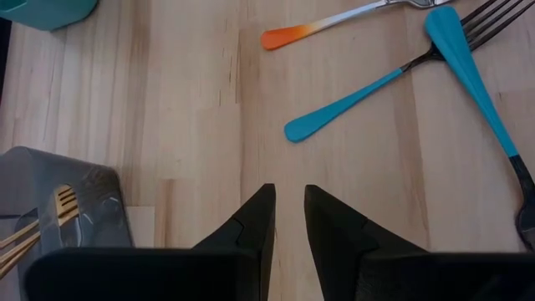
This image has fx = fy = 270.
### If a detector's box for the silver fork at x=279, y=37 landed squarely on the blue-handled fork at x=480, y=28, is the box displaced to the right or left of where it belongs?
Right

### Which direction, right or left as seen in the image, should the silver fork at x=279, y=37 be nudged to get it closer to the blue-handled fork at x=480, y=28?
Right

